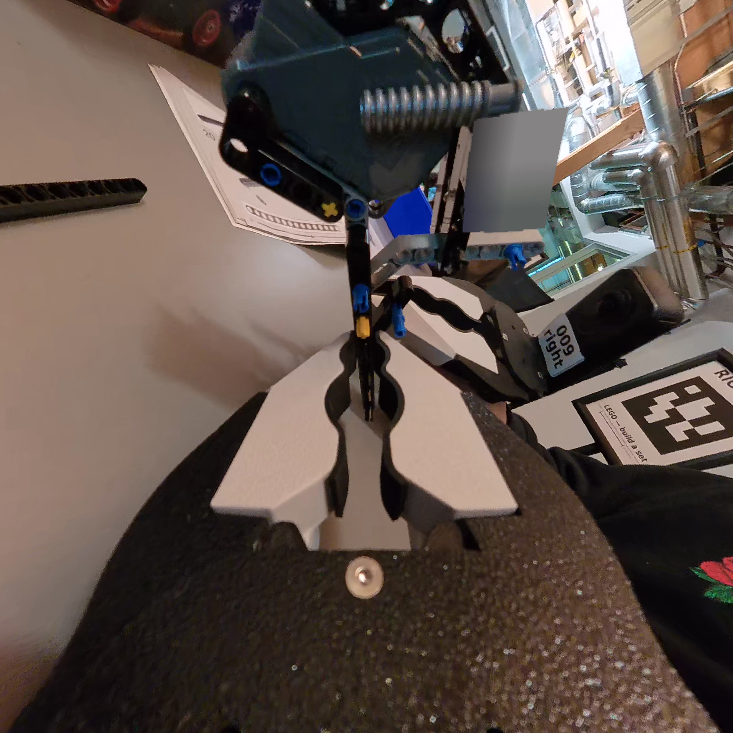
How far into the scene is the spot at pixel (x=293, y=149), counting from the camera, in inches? Seen from the camera, the spot at pixel (x=293, y=149) lies at a depth of 3.2 in.
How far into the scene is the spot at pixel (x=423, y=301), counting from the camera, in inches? Seen from the camera, the spot at pixel (x=423, y=301) lies at a depth of 7.7 in.
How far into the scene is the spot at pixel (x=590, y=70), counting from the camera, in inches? Seen from the camera, the spot at pixel (x=590, y=70) lies at a depth of 132.3 in.
